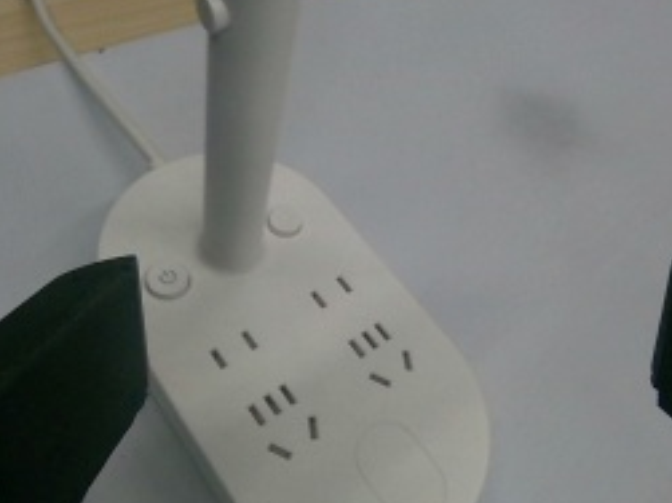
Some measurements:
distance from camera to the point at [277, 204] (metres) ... 0.243
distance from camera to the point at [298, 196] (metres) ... 0.247
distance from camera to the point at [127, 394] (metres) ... 0.087
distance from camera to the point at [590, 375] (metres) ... 0.265
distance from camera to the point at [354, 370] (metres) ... 0.210
